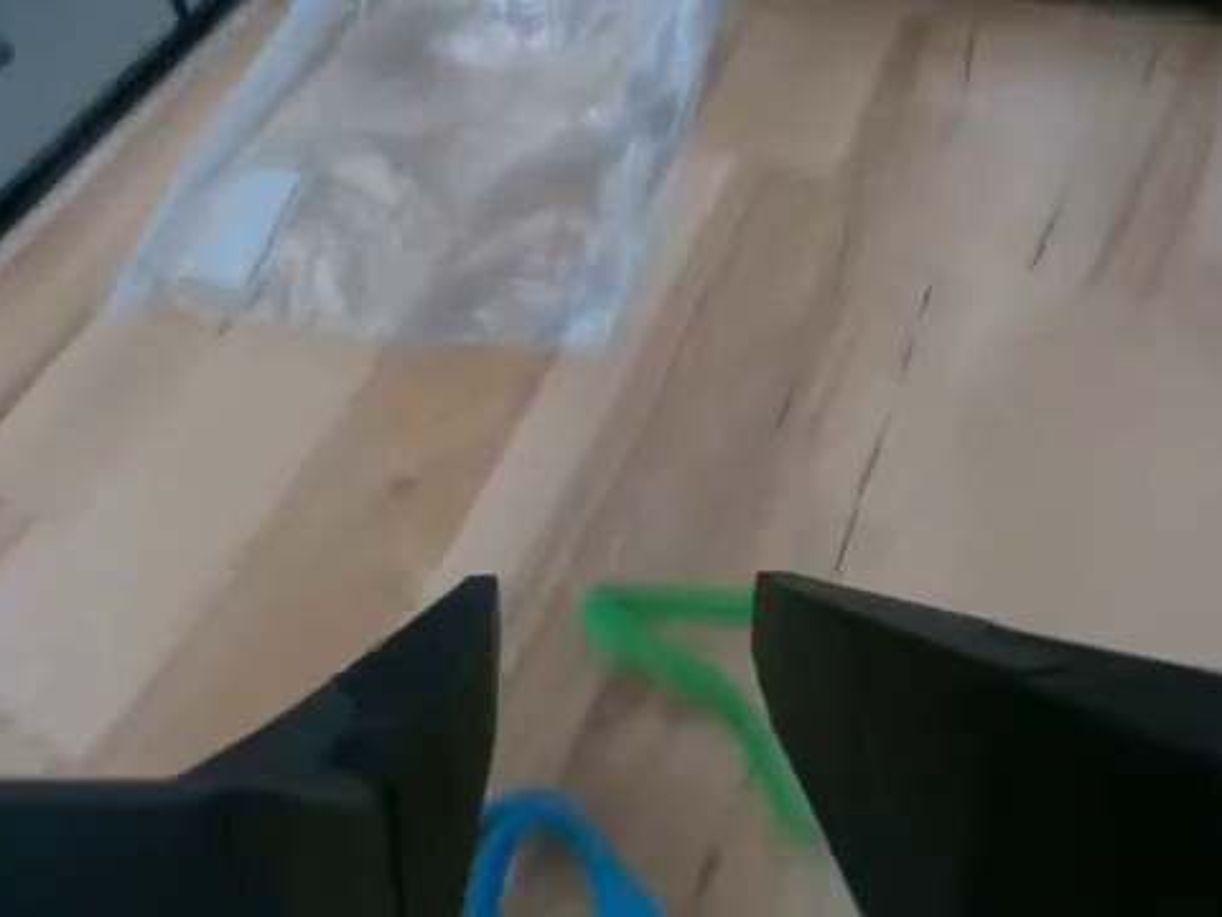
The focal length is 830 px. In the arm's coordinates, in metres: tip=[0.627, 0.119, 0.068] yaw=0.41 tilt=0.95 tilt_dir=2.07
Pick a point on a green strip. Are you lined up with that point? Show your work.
Green strip: pixel (627, 610)
Where the gripper would land if lowered straight down: (642, 727)
Error right in the picture ~ -0.002 m
Error up in the picture ~ 0.024 m
Picture right, in the arm's axes = (cos(yaw), sin(yaw)) = (cos(0.41), sin(0.41)) = (0.917, 0.399)
Picture up, in the arm's axes = (-sin(yaw), cos(yaw)) = (-0.399, 0.917)
Move = error right * picture right + error up * picture up = -0.002 * (0.917, 0.399) + 0.024 * (-0.399, 0.917) = (-0.011, 0.021) m
Target = tip + move = (0.627, 0.119) + (-0.011, 0.021) = (0.616, 0.140) m
Length of the move = sqrt((-0.011)**2 + 0.021**2) = 0.024 m
Lined up (within 0.02 m)? 0.024 >= 0.02, so no
